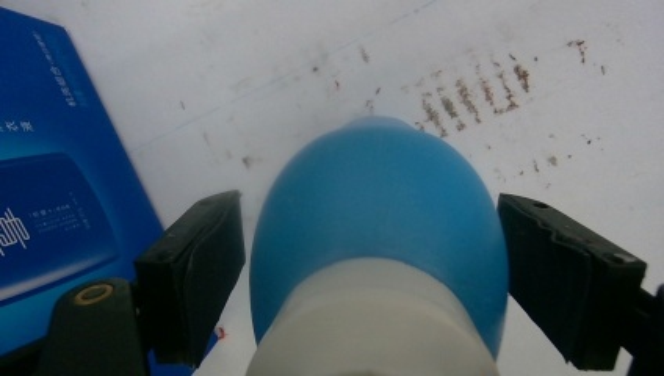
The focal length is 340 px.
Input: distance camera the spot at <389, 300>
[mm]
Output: 52 millimetres
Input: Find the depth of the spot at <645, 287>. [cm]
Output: 21.7 centimetres
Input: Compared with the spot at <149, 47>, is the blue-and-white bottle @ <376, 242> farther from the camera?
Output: No
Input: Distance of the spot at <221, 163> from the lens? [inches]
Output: 9.2 inches
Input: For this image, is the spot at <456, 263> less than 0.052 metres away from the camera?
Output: No
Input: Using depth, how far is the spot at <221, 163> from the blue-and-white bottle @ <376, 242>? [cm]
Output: 18.8 centimetres
